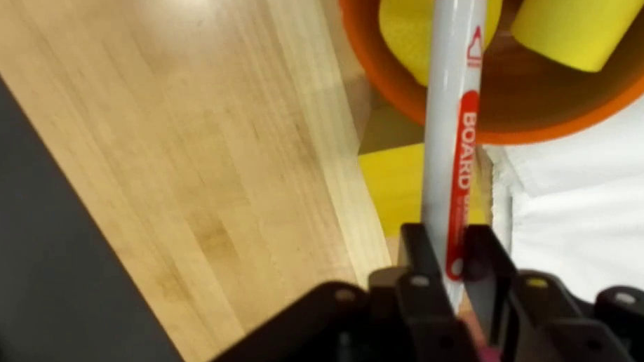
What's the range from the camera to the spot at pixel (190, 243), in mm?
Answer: Roughly 366 millimeters from the viewpoint.
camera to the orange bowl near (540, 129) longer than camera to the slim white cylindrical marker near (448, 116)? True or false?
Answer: true
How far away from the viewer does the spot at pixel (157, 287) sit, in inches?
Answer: Estimated at 15.8 inches.
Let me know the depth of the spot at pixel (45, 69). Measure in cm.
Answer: Roughly 31.1 centimeters from the viewpoint.
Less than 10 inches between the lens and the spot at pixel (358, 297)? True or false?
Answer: true
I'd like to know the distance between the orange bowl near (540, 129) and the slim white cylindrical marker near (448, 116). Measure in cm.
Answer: That's roughly 5.6 centimeters.
